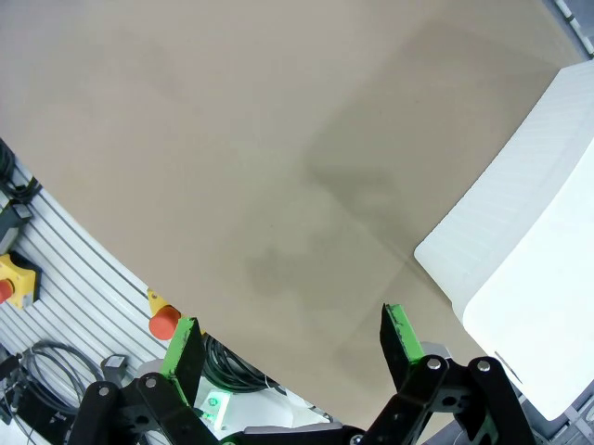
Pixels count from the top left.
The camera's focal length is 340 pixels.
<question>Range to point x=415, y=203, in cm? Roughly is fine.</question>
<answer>~31 cm</answer>
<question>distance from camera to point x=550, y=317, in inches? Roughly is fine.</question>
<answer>~11 in</answer>
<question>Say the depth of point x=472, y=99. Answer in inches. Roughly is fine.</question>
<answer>~11 in</answer>
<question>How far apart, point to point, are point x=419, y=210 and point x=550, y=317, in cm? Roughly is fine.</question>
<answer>~20 cm</answer>
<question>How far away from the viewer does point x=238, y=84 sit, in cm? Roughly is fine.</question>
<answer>~30 cm</answer>
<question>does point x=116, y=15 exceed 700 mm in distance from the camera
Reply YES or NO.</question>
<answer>NO</answer>
